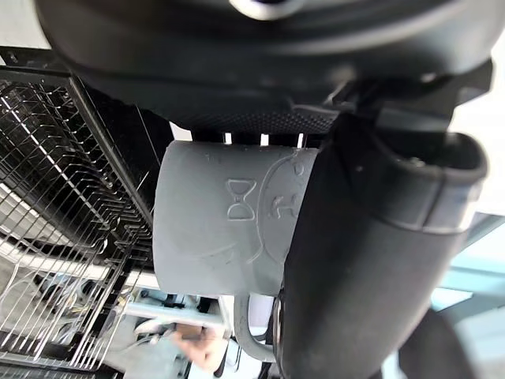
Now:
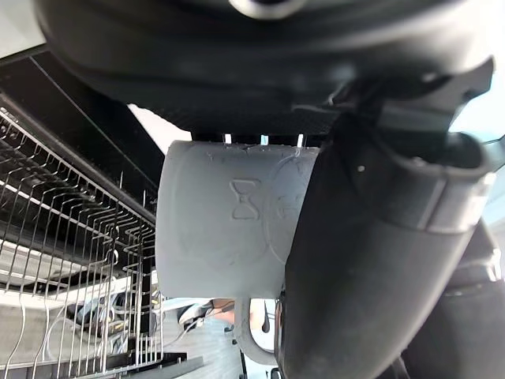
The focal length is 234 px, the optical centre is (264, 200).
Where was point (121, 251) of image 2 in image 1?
[111, 242]
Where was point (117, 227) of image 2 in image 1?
[119, 219]
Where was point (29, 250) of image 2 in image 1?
[29, 209]
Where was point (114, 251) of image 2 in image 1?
[104, 240]
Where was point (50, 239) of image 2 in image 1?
[54, 207]
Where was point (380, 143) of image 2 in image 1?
on the gripper
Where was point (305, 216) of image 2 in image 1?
on the gripper
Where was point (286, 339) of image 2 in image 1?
on the gripper
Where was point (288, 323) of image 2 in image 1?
on the gripper
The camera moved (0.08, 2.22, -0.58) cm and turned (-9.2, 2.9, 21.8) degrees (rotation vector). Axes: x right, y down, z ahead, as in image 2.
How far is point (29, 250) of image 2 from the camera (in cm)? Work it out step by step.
In image 1: (29, 209)
Lens distortion: small
Corrected for the turn = (29, 209) rotated by (9.2, -2.9, -21.8) degrees = (24, 263)
Parallax in y = 263 - 250 = 13 px
Pixels from centre = 263 - 200 = 63 px
Depth = (focal length * move down - pixels from centre * move ahead) / parallax = (234 * 2.22 - 63 * (-0.58)) / 13 = (519.48 - (-36.54)) / 13 = 556.02 / 13 = 42.8 cm
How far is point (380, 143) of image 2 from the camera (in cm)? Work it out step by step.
In image 1: it moves with the camera, so can't triangulate
Depth by eye ≈ 4.3 cm
